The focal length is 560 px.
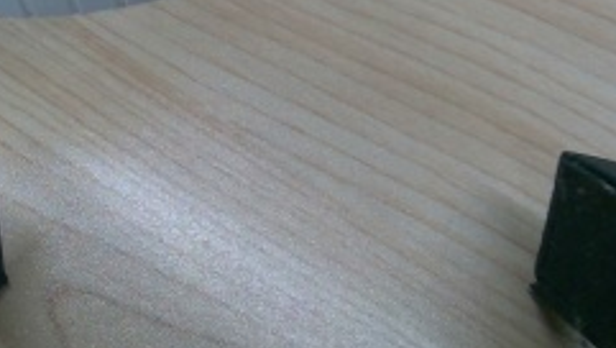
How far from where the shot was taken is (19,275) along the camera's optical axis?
0.294ft

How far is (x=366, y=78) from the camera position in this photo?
0.377 ft

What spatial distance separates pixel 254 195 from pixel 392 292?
1.13 inches

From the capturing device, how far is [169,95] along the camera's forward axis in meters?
0.107

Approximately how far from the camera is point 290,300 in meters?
0.095

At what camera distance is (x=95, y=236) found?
0.094m

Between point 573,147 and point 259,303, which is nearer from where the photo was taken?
point 259,303

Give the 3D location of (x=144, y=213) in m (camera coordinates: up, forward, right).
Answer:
(-0.007, 0.097, -0.029)

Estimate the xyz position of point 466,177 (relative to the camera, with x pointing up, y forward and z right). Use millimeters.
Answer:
(0, 109, 29)

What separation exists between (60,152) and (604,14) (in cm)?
11.8

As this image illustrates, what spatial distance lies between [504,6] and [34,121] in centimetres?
10.2

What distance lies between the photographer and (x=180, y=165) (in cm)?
10.2

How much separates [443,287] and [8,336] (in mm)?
73

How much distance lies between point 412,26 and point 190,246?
0.218 ft

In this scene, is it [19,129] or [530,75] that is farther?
[530,75]

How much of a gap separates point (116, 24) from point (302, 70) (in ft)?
0.134

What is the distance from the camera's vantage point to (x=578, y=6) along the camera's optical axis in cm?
13.0

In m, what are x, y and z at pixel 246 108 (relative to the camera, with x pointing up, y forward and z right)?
(0.013, 0.108, -0.012)

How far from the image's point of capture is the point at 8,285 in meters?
0.089

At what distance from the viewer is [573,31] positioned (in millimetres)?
126

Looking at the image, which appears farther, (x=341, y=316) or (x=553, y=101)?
(x=553, y=101)
